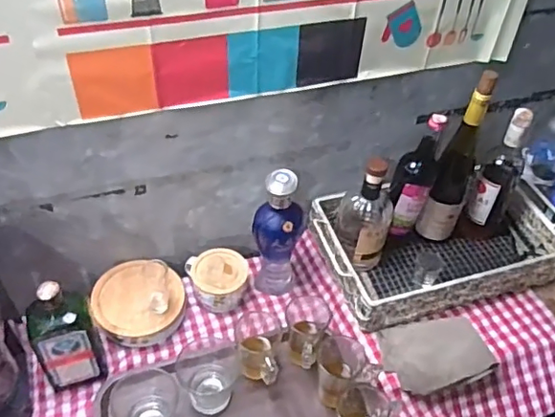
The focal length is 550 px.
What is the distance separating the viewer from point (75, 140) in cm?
79.2

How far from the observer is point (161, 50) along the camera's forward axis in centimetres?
73.8

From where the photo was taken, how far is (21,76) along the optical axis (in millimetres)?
698

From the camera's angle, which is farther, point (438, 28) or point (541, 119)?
point (541, 119)

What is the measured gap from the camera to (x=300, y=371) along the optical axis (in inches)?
35.91

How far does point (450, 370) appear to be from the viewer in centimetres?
86.5

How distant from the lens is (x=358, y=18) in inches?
31.68

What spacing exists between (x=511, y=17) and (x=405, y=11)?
195mm

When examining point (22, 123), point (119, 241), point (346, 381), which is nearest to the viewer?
point (22, 123)

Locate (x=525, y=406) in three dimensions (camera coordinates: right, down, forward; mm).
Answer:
(404, 322, 901)

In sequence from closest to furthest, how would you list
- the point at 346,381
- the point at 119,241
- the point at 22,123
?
the point at 22,123 < the point at 346,381 < the point at 119,241

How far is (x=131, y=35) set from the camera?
0.708 metres

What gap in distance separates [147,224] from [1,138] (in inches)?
10.84

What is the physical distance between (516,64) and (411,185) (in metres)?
0.280

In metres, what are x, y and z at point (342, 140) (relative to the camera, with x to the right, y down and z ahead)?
(0.112, -0.119, 0.962)

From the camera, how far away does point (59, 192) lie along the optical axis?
838 millimetres

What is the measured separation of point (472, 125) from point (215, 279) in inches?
19.79

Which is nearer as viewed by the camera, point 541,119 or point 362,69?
point 362,69

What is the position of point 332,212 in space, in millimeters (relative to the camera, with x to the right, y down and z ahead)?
(103, 8, 1031)

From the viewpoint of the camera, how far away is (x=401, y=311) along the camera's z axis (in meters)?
0.920

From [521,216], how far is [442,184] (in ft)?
0.637

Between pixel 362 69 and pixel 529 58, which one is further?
pixel 529 58

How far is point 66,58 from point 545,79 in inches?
32.24
